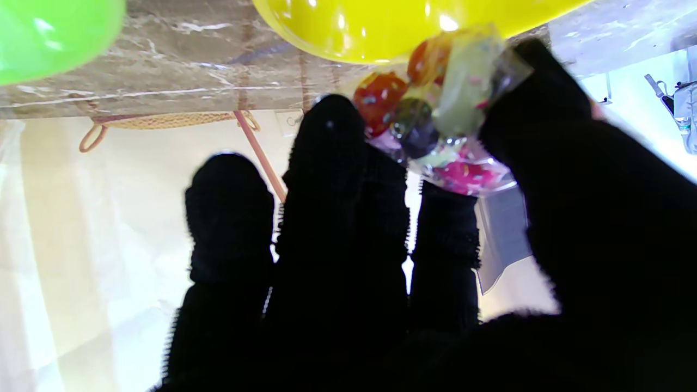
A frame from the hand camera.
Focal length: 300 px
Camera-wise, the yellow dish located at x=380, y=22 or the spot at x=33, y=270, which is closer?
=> yellow dish located at x=380, y=22
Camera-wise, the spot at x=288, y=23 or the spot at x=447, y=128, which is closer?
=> spot at x=447, y=128
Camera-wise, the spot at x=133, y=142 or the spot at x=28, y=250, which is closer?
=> spot at x=28, y=250
